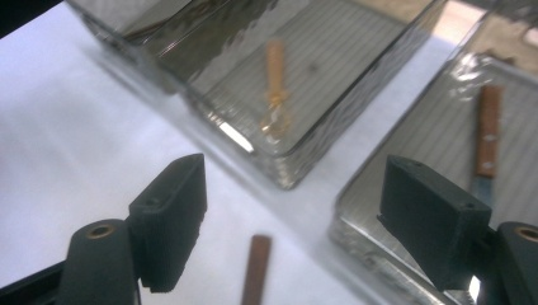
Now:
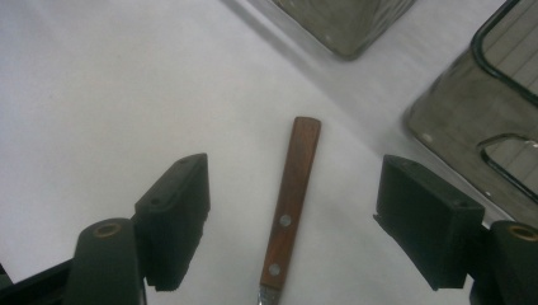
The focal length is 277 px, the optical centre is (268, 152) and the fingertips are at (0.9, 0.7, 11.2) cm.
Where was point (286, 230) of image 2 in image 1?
out of view
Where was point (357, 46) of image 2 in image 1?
[293, 180]
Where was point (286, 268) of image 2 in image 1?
out of view
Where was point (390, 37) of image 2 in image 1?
[317, 171]
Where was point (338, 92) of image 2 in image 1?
[283, 213]
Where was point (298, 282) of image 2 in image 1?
out of view
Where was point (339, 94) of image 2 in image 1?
[284, 215]
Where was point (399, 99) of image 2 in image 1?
[325, 216]
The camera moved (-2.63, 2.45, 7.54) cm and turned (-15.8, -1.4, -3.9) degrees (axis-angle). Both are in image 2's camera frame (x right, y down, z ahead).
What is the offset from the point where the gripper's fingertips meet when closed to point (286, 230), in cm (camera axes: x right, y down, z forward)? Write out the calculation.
Match in image 1: out of view, so can't triangulate
Depth ≈ 15.3 cm
Right of the camera = (x - centre x) × depth / focal length = (286 - 268) × 15.3 / 277 = 1.0 cm
Down from the camera = (y - centre y) × depth / focal length = (230 - 152) × 15.3 / 277 = 4.3 cm
From the fingertips = (right, down, depth) - fingertips = (1.0, 4.3, 15.3) - (0.9, 0.7, 11.2) = (0.1, 3.6, 4.1) cm
Between the fingers? no
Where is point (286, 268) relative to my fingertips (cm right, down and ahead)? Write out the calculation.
Match in image 1: out of view, so can't triangulate
Depth ≈ 15.0 cm
Right of the camera = (x - centre x) × depth / focal length = (286 - 268) × 15.0 / 277 = 1.0 cm
Down from the camera = (y - centre y) × depth / focal length = (268 - 152) × 15.0 / 277 = 6.3 cm
From the fingertips = (right, down, depth) - fingertips = (1.0, 6.3, 15.0) - (0.9, 0.7, 11.2) = (0.1, 5.6, 3.8) cm
Between the fingers? no
